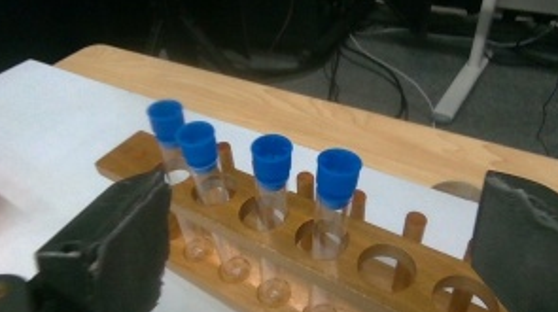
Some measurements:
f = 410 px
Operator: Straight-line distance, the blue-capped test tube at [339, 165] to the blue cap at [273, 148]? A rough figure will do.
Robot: Just about 3 cm.
